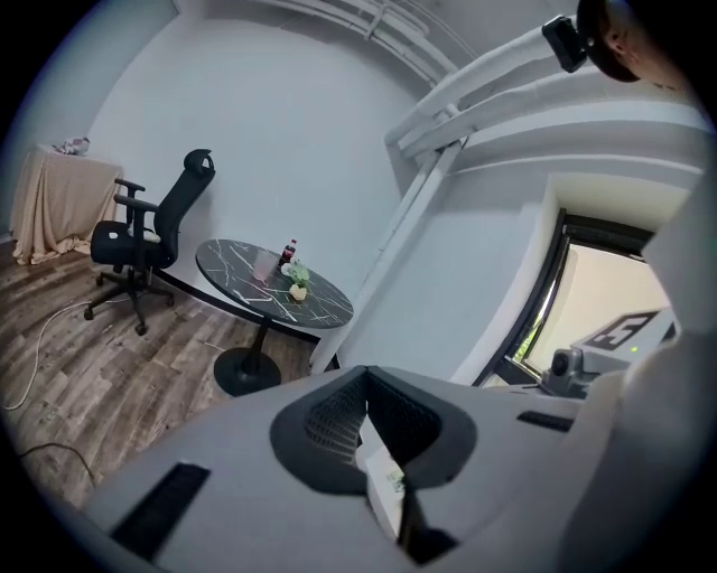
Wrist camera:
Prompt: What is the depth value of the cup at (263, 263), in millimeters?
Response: 570mm

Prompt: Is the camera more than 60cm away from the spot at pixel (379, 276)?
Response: yes

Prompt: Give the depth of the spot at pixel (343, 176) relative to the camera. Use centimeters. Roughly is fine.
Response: 122cm

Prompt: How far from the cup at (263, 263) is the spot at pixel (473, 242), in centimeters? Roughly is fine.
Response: 96cm

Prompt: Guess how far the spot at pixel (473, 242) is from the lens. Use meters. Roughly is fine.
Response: 0.75m

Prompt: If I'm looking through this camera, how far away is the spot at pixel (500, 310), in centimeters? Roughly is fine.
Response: 53cm

